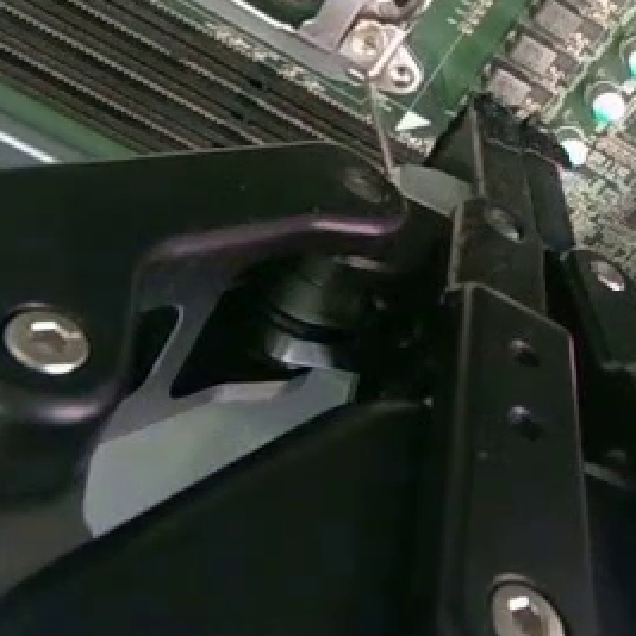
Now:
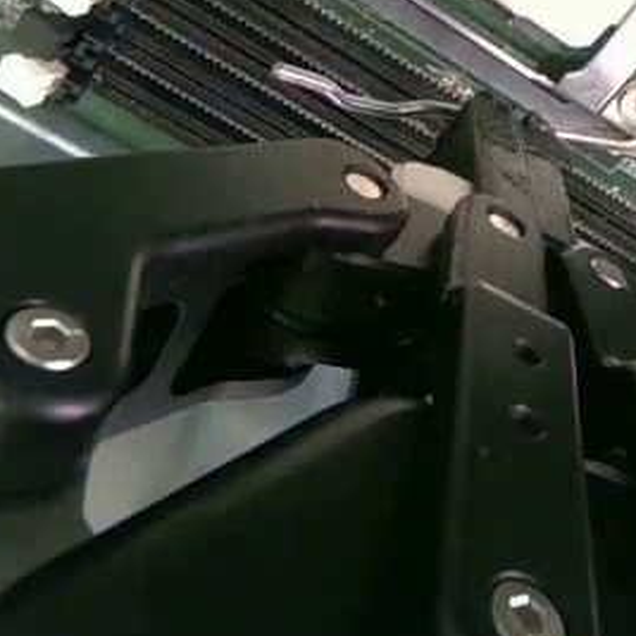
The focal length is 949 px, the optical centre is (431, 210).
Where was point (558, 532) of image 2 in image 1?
on the gripper
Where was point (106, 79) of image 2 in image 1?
out of view
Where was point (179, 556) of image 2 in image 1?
on the gripper
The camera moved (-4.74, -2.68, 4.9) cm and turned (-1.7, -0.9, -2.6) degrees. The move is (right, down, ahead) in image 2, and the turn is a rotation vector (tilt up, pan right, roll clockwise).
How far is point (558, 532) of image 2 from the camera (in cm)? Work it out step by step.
Match in image 1: it moves with the camera, so can't triangulate
Depth ≈ 7.2 cm
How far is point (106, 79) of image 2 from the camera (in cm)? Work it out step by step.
Match in image 1: out of view, so can't triangulate
Depth ≈ 17.4 cm
